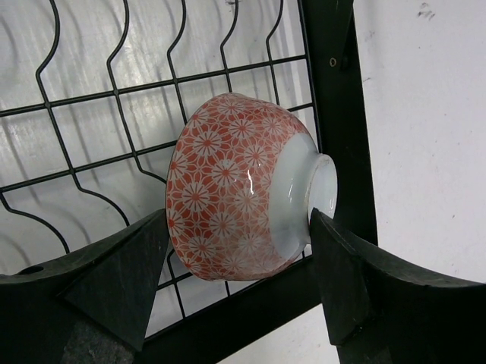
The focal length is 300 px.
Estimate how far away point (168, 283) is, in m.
0.20
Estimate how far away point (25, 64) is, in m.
0.17
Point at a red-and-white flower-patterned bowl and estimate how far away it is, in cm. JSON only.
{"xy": [235, 189], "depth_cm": 13.0}
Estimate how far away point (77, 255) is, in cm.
8.8
